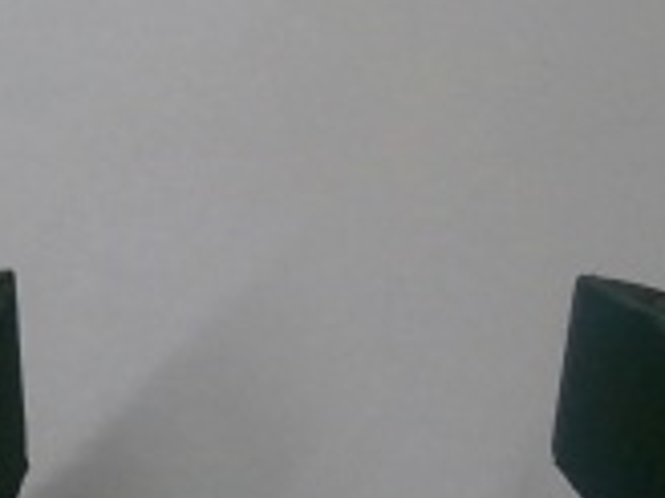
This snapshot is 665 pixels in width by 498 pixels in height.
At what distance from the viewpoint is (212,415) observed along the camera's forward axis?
146mm

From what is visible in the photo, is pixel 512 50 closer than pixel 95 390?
No

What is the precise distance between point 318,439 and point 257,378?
0.049ft

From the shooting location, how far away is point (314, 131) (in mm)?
193

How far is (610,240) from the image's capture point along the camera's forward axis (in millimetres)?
206

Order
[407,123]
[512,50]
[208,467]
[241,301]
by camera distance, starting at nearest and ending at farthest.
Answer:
[208,467], [241,301], [407,123], [512,50]

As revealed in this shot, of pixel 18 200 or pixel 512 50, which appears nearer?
pixel 18 200

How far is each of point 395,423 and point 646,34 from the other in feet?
0.501

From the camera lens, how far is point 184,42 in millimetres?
195

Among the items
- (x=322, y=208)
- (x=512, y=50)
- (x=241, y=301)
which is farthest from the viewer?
(x=512, y=50)

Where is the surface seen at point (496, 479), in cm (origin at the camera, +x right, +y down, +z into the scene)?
(2.9, 4.1, 15.9)

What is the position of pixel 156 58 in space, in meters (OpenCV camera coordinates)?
(-0.038, -0.041, 0.189)

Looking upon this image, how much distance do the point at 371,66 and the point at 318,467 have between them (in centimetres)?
10.2

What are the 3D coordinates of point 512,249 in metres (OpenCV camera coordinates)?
(0.037, 0.000, 0.194)

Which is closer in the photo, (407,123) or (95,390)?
(95,390)

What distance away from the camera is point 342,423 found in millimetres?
155

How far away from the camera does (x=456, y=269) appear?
0.185 metres

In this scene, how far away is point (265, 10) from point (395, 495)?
118mm

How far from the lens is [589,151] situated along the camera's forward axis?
22.2 cm

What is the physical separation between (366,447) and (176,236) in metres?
0.052

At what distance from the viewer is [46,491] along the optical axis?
0.128 meters

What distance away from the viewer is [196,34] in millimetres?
198

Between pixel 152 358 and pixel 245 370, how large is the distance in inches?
0.66
